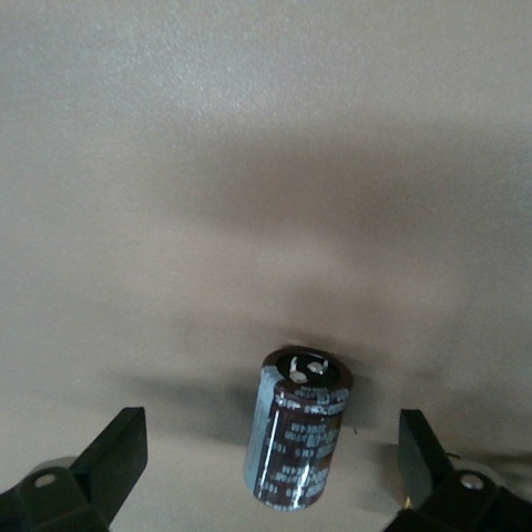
Relative to the gripper, the dark maroon capacitor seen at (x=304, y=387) is on the right.
The picture puts the dark maroon capacitor at a depth of 5.3 inches.
In the wrist camera image, pointing straight at the dark maroon capacitor requires the gripper to move up.
